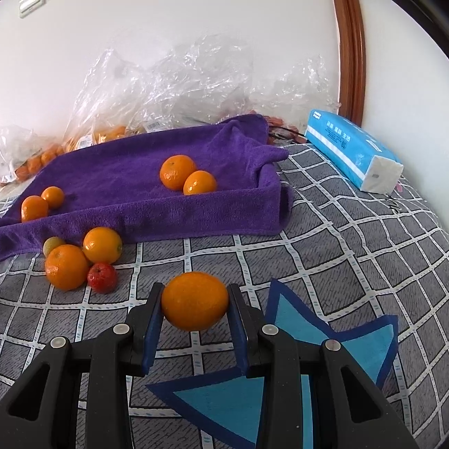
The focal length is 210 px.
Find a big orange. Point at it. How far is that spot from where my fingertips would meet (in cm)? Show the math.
Where the fingertips would meet: pixel (197, 294), depth: about 12.9 cm
Big orange: pixel (175, 170), depth: about 21.8 cm
Ahead = object depth - fingertip depth = 21.8 - 12.9 = 8.9 cm
Right of the fingertips: about -2.2 cm
Down from the fingertips: about -10.5 cm
Total distance = sqrt(ahead^2 + right^2 + down^2) = sqrt(8.9^2 + (-2.2)^2 + (-10.5)^2) = 13.9 cm
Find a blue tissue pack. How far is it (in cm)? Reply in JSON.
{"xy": [361, 158], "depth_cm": 18.6}
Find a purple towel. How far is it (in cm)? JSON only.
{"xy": [112, 186], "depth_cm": 25.9}
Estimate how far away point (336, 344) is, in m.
0.061
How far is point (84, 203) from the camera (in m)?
0.240
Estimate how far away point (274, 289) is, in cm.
13.8
